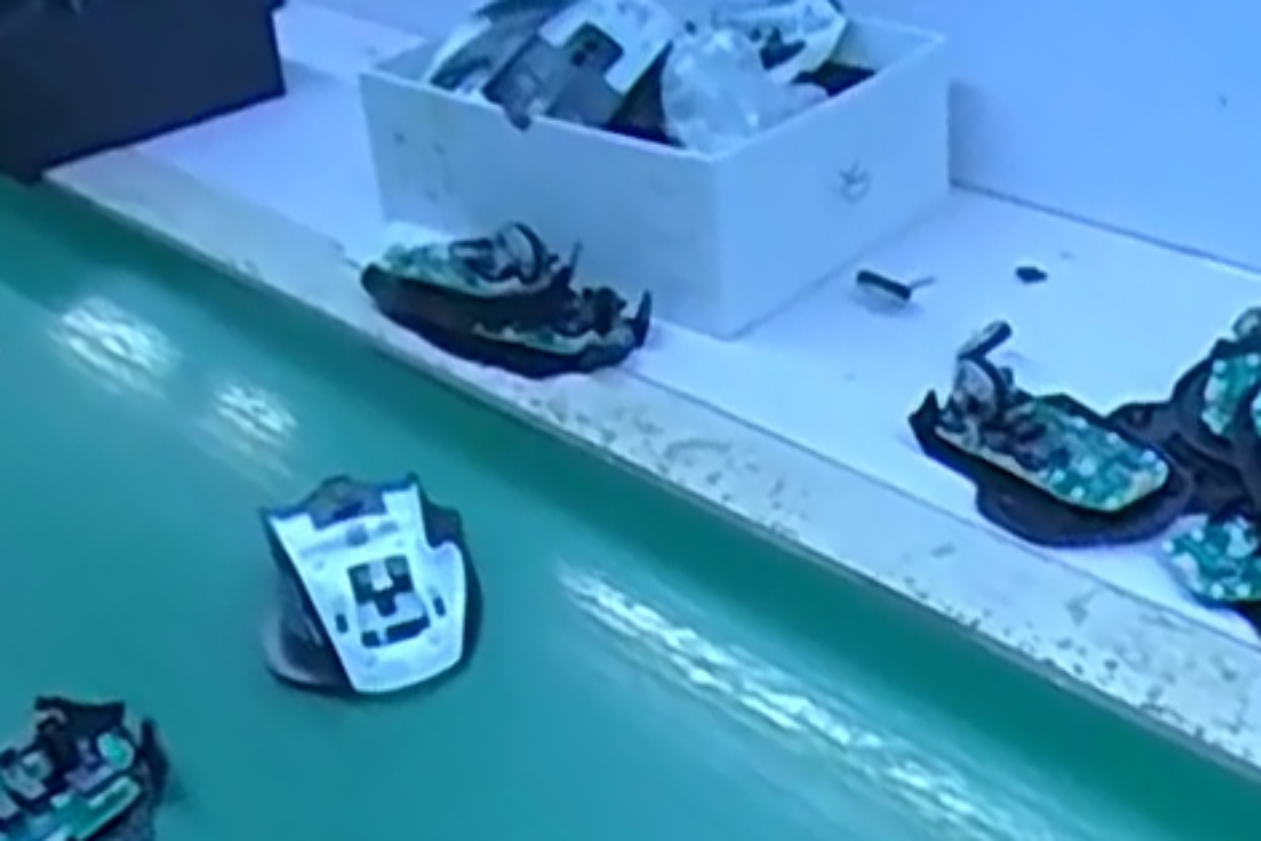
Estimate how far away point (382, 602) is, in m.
0.586
